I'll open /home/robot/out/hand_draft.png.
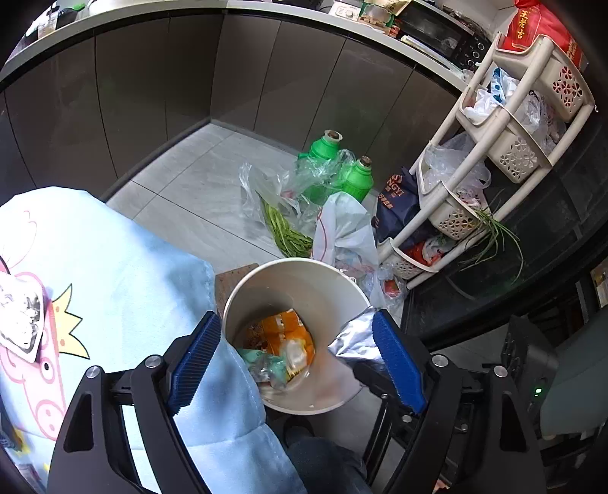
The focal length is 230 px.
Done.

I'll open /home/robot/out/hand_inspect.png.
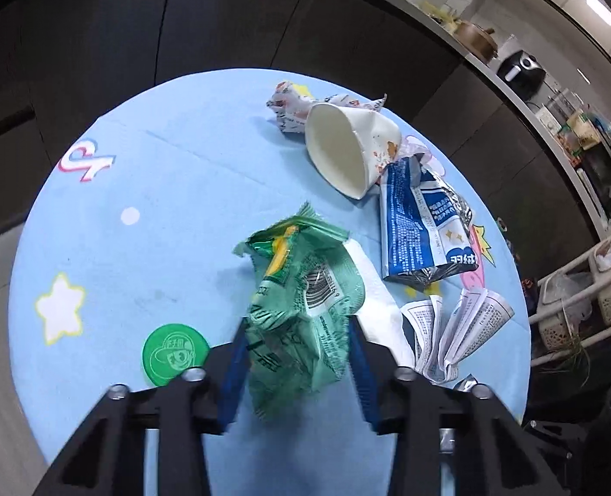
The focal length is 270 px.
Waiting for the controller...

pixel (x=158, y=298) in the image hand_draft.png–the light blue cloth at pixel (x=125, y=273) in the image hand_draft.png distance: 4 centimetres.
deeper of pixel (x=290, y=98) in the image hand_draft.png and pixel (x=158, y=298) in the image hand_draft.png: Pixel (x=290, y=98) in the image hand_draft.png.
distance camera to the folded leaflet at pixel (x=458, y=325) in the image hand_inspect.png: 14 centimetres.
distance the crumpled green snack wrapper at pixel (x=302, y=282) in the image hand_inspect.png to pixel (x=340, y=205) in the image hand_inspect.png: 11 centimetres.
